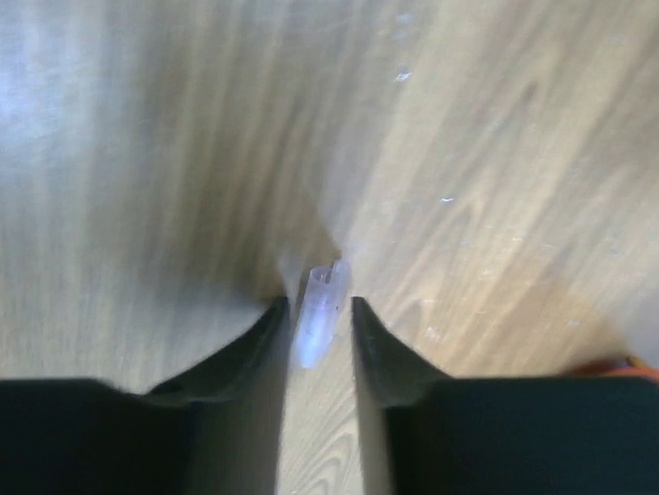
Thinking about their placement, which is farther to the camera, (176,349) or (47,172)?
(176,349)

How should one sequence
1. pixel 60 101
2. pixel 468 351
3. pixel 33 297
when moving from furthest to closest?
pixel 468 351
pixel 33 297
pixel 60 101

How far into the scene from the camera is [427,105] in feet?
0.418

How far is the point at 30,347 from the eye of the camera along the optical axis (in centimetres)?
13.1

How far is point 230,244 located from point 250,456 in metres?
0.069

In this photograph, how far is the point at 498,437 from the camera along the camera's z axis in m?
0.031

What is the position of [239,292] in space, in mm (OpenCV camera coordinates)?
(-31, 16, 144)

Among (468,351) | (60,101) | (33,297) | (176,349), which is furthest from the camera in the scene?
(468,351)

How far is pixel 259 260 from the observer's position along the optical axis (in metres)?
0.140

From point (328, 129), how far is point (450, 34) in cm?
4.3

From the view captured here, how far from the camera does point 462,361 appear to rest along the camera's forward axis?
8.18 inches

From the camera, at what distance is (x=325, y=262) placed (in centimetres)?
14.8

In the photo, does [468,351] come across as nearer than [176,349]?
No

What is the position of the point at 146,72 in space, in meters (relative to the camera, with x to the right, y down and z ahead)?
(-0.044, -0.042, 0.101)

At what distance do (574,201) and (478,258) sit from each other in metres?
0.046

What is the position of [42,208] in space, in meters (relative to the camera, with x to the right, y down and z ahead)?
(-0.076, -0.010, 0.110)

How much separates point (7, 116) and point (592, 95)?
0.175m

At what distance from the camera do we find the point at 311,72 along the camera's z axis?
0.368ft

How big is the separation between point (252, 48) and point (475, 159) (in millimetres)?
82

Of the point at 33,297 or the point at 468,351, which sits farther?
the point at 468,351

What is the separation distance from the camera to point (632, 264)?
0.209 metres

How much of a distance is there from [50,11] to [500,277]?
0.175m

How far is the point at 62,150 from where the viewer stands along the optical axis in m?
0.104
